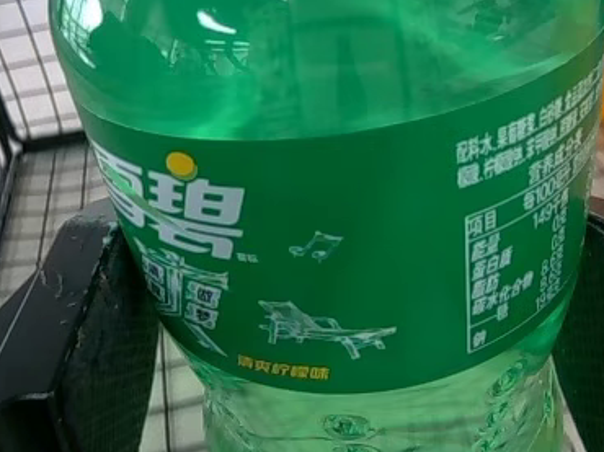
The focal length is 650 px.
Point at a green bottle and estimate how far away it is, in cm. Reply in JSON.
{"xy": [377, 201], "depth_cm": 5.6}
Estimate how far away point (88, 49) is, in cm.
6.2
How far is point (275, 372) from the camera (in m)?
0.067
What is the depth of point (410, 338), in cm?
6.3
